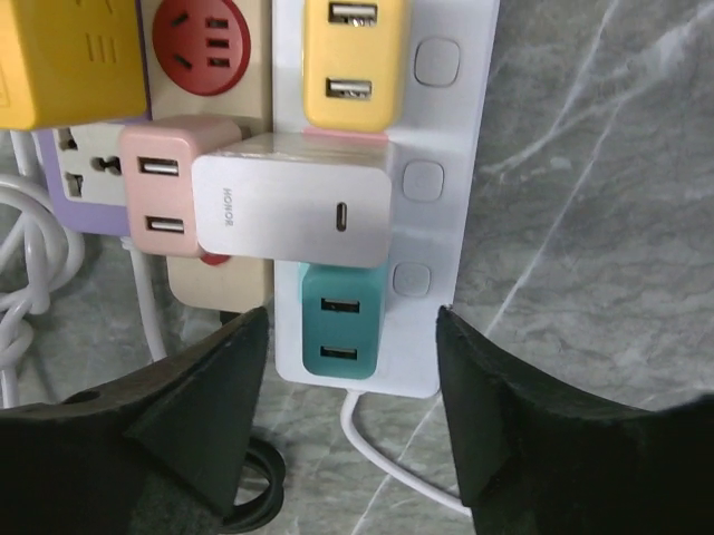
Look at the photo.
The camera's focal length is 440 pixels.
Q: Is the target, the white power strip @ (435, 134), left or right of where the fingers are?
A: right
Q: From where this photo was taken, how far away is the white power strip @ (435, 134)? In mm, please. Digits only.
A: 161
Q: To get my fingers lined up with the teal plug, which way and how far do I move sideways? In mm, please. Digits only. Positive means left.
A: +2
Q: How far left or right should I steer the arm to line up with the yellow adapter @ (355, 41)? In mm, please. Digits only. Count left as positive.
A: -2
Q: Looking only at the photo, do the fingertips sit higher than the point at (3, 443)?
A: yep
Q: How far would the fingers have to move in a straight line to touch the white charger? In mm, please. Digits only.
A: 50
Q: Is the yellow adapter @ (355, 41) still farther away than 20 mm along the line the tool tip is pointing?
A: yep
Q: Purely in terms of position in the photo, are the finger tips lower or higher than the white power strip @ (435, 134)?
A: lower
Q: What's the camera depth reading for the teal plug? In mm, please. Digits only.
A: 140
